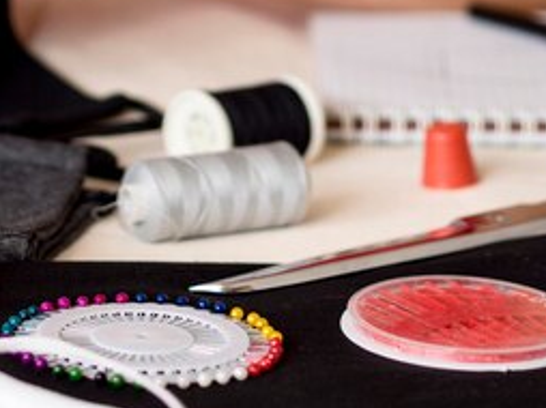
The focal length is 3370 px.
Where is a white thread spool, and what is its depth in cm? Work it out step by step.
Position in the image: (213, 194)
Edge pixels: (119, 207), (308, 181)
Size in pixels = √((308 - 119)² + (207 - 181)²) = 191 px
True size ≈ 6.2 cm
Depth = focal length · true size / size in pixels = 3370 · 6.2 / 191 = 109.4 cm
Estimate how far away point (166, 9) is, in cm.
138.2
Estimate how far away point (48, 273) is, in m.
1.036
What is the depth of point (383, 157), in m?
1.195
